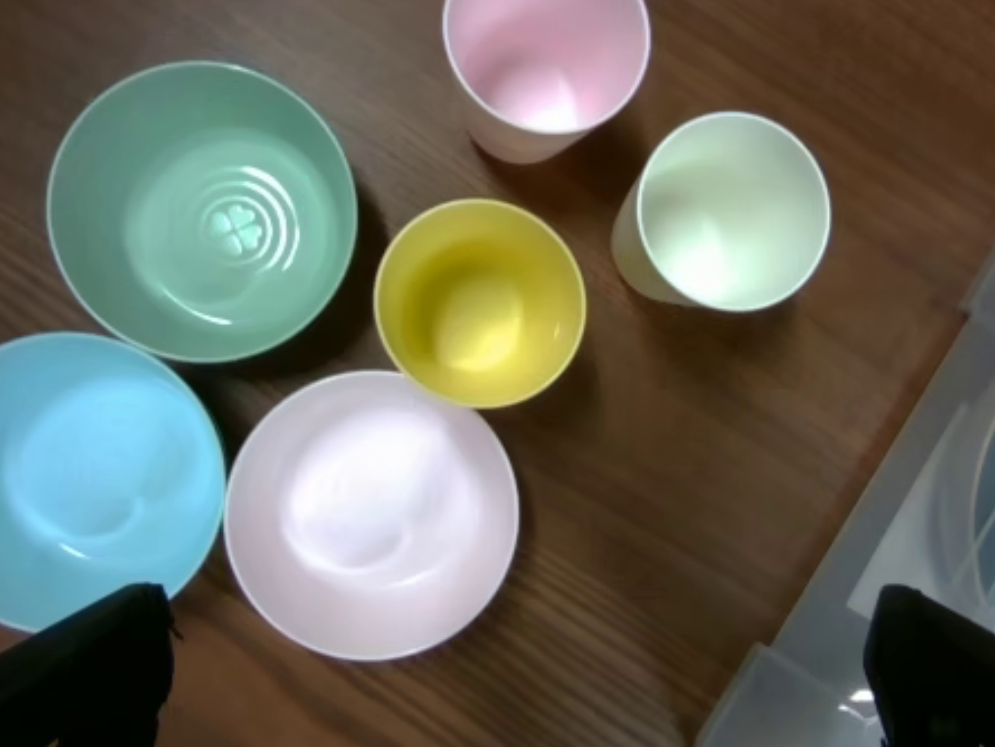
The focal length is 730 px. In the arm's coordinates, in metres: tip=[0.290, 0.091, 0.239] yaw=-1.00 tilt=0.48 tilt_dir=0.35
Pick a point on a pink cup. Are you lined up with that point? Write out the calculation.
Pink cup: at (546, 16)
Going straight down, the gripper lands at: (461, 442)
Offset right in the picture: about 0.034 m
Offset up in the picture: about 0.188 m
Picture right, in the arm's axes = (cos(yaw), sin(yaw)) = (cos(-1.00), sin(-1.00)) = (0.540, -0.841)
Picture up, in the arm's axes = (-sin(yaw), cos(yaw)) = (0.841, 0.540)
Move = offset right * picture right + offset up * picture up = 0.034 * (0.540, -0.841) + 0.188 * (0.841, 0.540) = (0.176, 0.073) m
Target = tip + move = (0.290, 0.091) + (0.176, 0.073) = (0.466, 0.164) m
Distance to move = sqrt(0.176^2 + 0.073^2) = 0.191 m
Lined up (within 0.02 m)? 0.191 >= 0.02, so no
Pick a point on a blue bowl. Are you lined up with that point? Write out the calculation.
Blue bowl: at (63, 477)
Going straight down, the gripper lands at: (461, 442)
Offset right in the picture: about -0.179 m
Offset up in the picture: about -0.017 m
Picture right, in the arm's axes = (cos(yaw), sin(yaw)) = (cos(-1.00), sin(-1.00)) = (0.540, -0.841)
Picture up, in the arm's axes = (-sin(yaw), cos(yaw)) = (0.841, 0.540)
Move = offset right * picture right + offset up * picture up = -0.179 * (0.540, -0.841) + (-0.017) * (0.841, 0.540) = (-0.111, 0.141) m
Target = tip + move = (0.290, 0.091) + (-0.111, 0.141) = (0.179, 0.232) m
Distance to move = sqrt((-0.111)^2 + 0.141^2) = 0.179 m
Lined up (within 0.02 m)? 0.179 >= 0.02, so no
